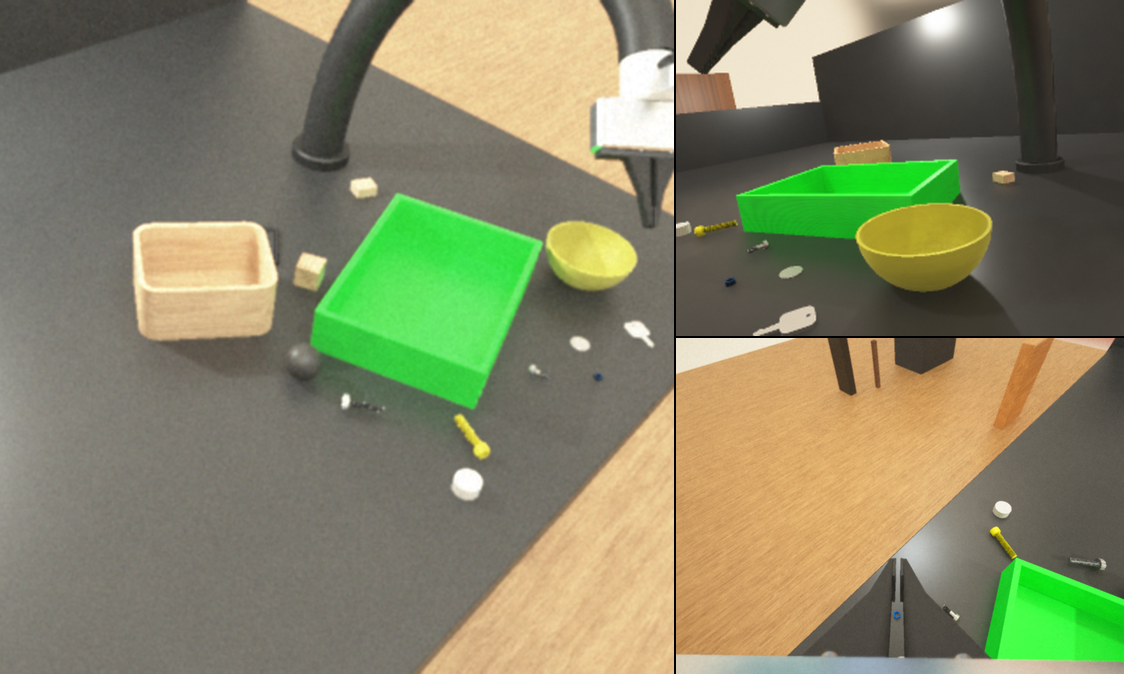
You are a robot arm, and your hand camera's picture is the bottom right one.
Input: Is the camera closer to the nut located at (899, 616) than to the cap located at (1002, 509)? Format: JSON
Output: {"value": true}
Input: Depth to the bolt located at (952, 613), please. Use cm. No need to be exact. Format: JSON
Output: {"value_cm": 31}
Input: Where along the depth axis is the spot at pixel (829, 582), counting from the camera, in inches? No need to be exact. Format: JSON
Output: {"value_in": 49}
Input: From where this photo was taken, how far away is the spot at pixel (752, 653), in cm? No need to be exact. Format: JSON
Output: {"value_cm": 105}
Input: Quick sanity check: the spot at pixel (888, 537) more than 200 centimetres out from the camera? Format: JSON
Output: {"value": false}
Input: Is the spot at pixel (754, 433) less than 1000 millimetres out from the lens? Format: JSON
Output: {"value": false}
